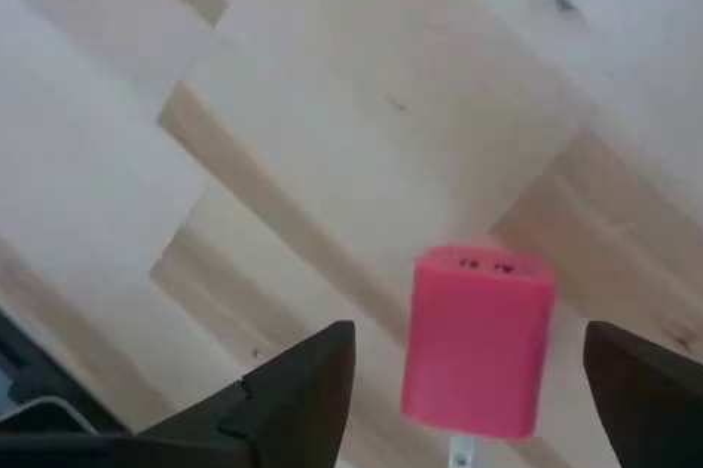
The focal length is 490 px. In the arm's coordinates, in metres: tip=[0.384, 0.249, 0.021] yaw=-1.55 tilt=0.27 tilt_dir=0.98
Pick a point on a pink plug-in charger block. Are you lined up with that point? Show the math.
Pink plug-in charger block: pixel (479, 342)
Going straight down, the gripper lands at: (471, 337)
Gap right in the picture ≈ 0.002 m
Gap up in the picture ≈ 0.000 m
Picture right, in the arm's axes = (cos(yaw), sin(yaw)) = (cos(-1.55), sin(-1.55)) = (0.021, -1.000)
Picture up, in the arm's axes = (-sin(yaw), cos(yaw)) = (1.000, 0.021)
Move = gap right * picture right + gap up * picture up = 0.002 * (0.021, -1.000) + 0.000 * (1.000, 0.021) = (0.000, -0.002) m
New position = tip + move = (0.384, 0.249) + (0.000, -0.002) = (0.384, 0.247) m
Distance to move = sqrt(0.000^2 + (-0.002)^2) = 0.002 m
Lined up (within 0.02 m)? 0.002 < 0.02, so yes
